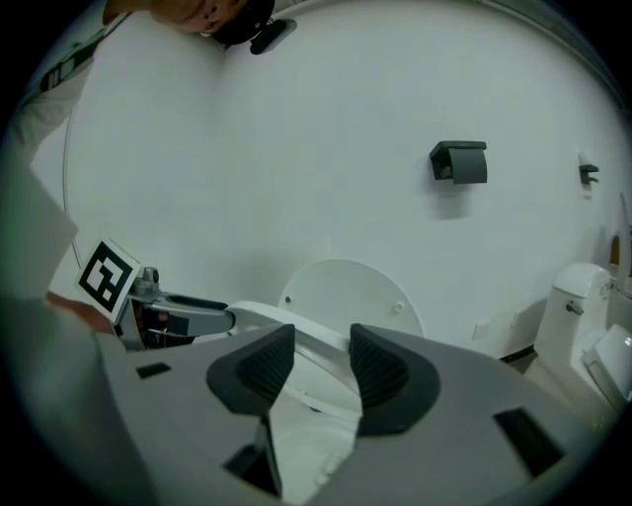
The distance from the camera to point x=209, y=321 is 5.1 inches.
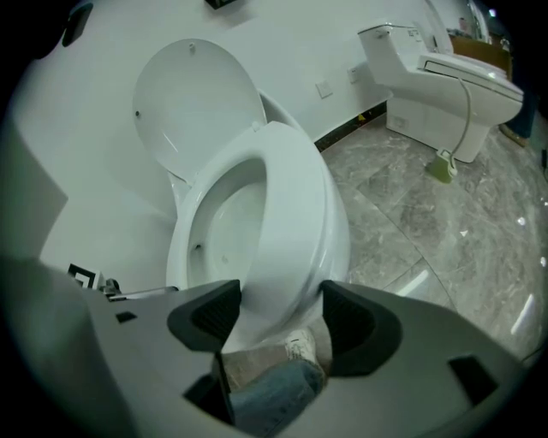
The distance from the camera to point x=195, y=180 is 13.7 inches.
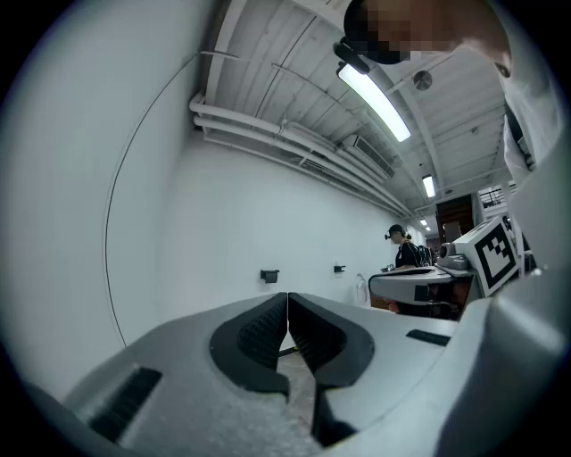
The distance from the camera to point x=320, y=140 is 62.3 inches.
